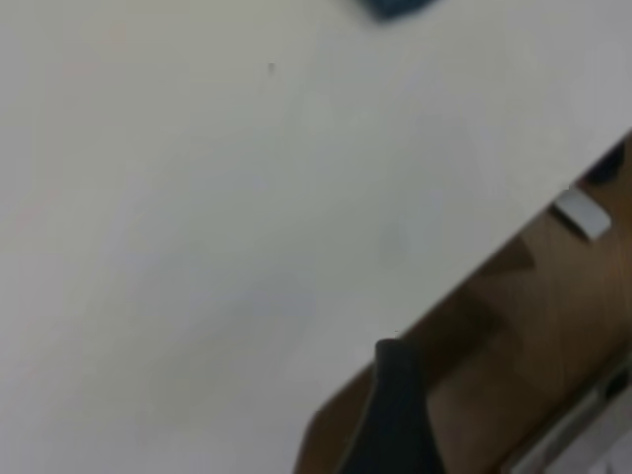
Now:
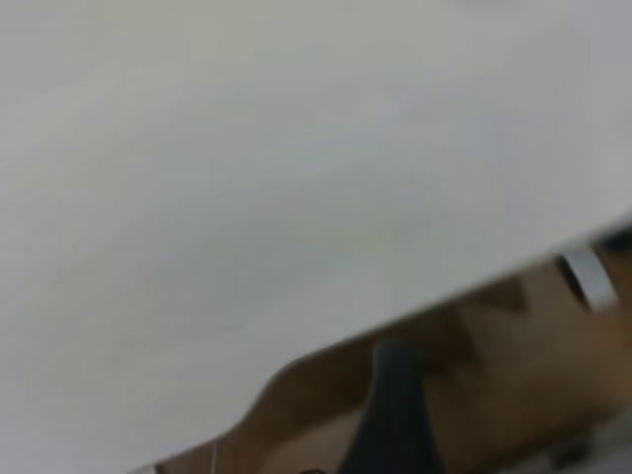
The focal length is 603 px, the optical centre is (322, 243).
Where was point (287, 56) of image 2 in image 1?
[211, 120]
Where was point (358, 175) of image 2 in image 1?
[310, 208]
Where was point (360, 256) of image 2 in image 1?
[335, 283]
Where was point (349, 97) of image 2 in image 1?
[278, 139]
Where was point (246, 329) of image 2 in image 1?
[251, 385]
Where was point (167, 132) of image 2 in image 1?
[122, 226]
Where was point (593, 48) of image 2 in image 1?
[486, 23]
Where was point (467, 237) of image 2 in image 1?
[425, 234]
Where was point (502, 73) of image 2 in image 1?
[410, 73]
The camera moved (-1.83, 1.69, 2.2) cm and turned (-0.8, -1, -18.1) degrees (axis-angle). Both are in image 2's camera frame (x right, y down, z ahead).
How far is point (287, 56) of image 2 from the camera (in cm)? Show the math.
In image 1: (211, 120)
Lens distortion: small
Without the rotation = (211, 120) rotated by (0.8, 1, 18.1) degrees = (266, 85)
Disparity in y = 85 - 56 = 29 px
Pixels from centre = 85 - 243 = -158 px
Depth = (focal length * move down - pixels from centre * move ahead) / disparity = (603 * 1.69 - (-158) * 2.2) / 29 = (1019.07 - (-347.6)) / 29 = 1366.67 / 29 = 47.1 cm
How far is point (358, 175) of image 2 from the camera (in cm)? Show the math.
In image 1: (310, 208)
Lens distortion: small
Without the rotation = (310, 208) rotated by (0.8, 1, 18.1) degrees = (333, 199)
Disparity in x = 333 - 358 = -25 px
Pixels from centre = 333 - 322 = 11 px
Depth = (focal length * move right - pixels from centre * move ahead) / disparity = (603 * (-1.83) - 11 * 2.2) / (-25) = (-1103.49 - 24.2) / (-25) = -1127.69 / (-25) = 45.1 cm
